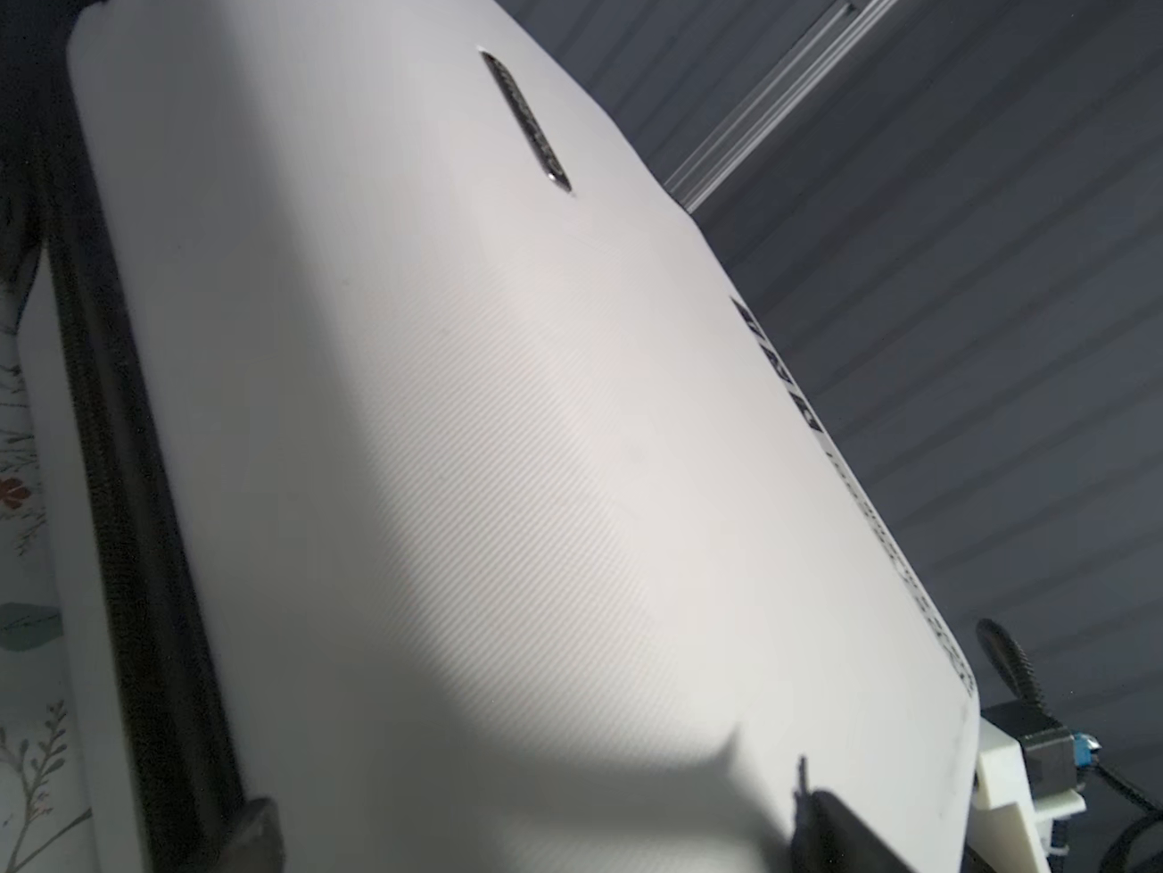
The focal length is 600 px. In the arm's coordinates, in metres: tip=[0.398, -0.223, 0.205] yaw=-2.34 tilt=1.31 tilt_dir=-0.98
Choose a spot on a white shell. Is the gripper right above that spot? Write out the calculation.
White shell: at (466, 504)
Going straight down, the gripper lands at: (531, 832)
Error right in the image ≈ -0.029 m
Error up in the image ≈ 0.033 m
Image right, in the arm's axes = (cos(yaw), sin(yaw)) = (cos(-2.34), sin(-2.34)) = (-0.696, -0.718)
Image up, in the arm's axes = (-sin(yaw), cos(yaw)) = (0.718, -0.696)
Move = error right * image right + error up * image up = -0.029 * (-0.696, -0.718) + 0.033 * (0.718, -0.696) = (0.044, -0.002) m
Goal = tip + move = (0.398, -0.223) + (0.044, -0.002) = (0.442, -0.225) m
Length of the move = sqrt(0.044^2 + (-0.002)^2) = 0.044 m
Lined up (within 0.02 m)? 0.044 >= 0.02, so no
